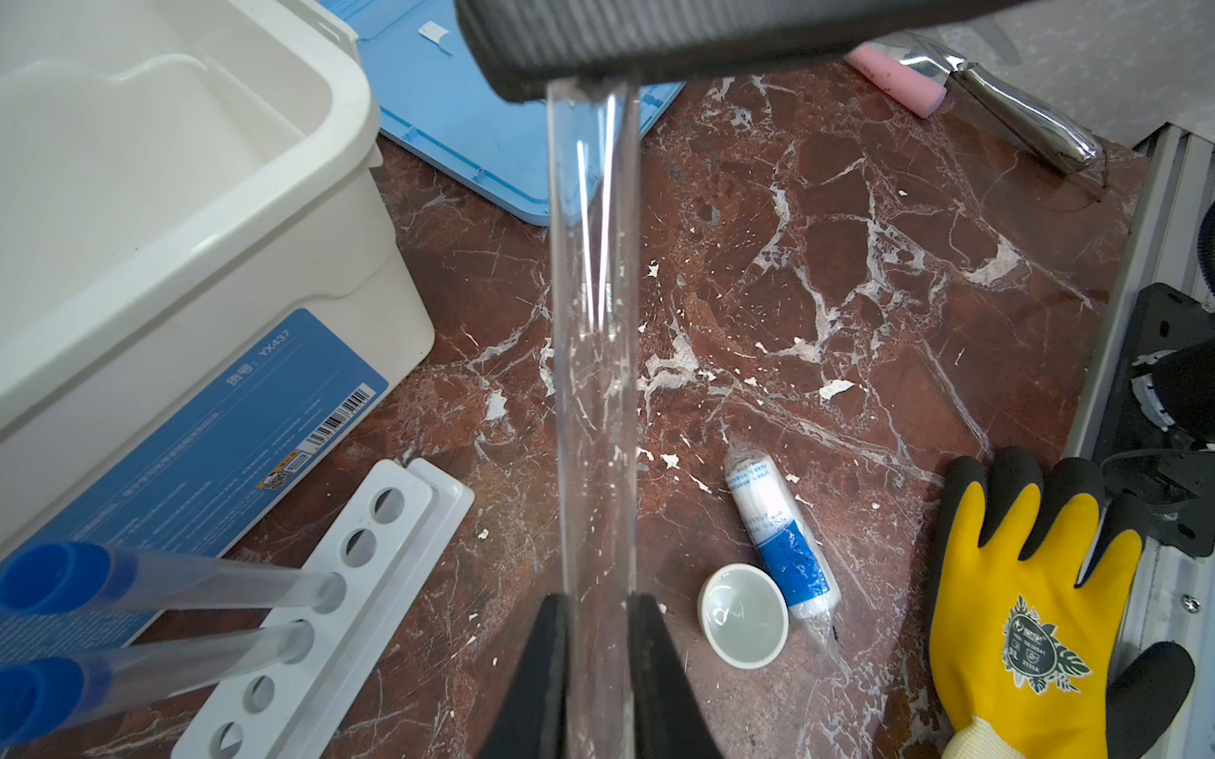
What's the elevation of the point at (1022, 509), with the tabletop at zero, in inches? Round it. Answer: 1 in.
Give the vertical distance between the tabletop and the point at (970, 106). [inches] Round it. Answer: 0 in.
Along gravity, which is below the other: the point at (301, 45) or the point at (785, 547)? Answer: The point at (785, 547).
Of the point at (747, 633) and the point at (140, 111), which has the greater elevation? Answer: The point at (140, 111).
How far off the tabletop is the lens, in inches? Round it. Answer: 11 in.
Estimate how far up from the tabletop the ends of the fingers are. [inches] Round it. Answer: 7 in.
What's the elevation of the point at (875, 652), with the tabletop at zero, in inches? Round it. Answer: 0 in.
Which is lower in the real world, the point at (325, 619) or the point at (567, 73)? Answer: The point at (325, 619).
